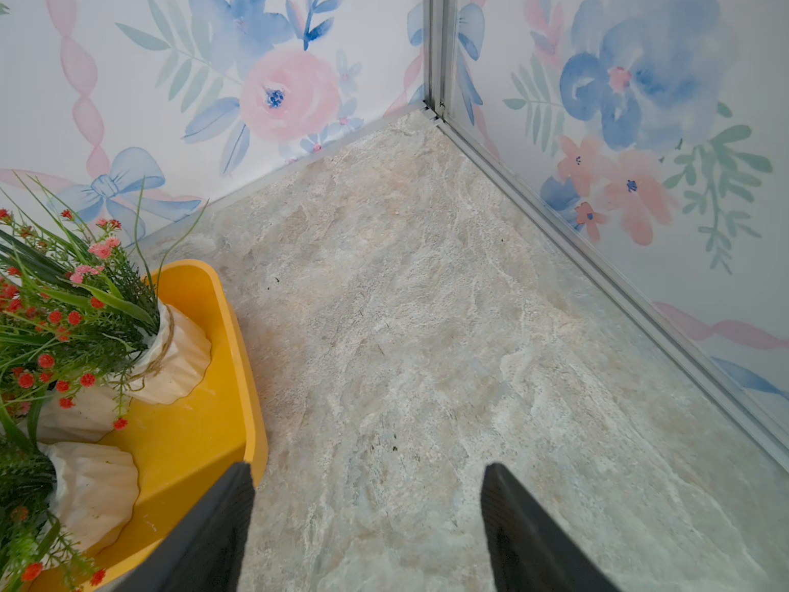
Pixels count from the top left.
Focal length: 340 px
the white pot @ (94, 497) width across ... 77 mm
measured distance the yellow box @ (186, 440) to the white pot @ (94, 497) ... 85 mm
